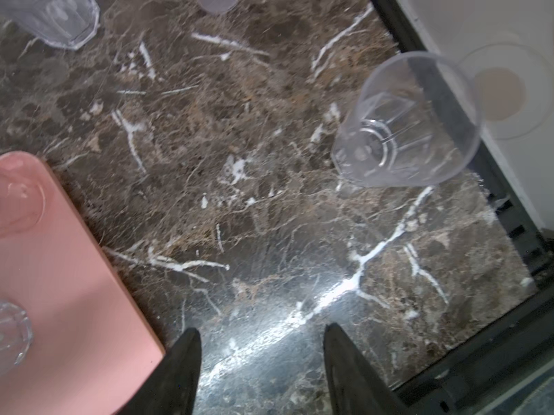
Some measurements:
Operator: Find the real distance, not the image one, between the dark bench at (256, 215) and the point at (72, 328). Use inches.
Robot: 8.5 in
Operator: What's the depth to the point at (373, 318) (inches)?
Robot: 9.6 in
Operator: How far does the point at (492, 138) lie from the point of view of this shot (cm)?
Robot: 30.2 cm
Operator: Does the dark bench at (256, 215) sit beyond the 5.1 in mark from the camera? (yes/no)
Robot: yes
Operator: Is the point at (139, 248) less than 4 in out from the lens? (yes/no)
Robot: no
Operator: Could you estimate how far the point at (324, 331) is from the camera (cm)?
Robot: 24.1 cm
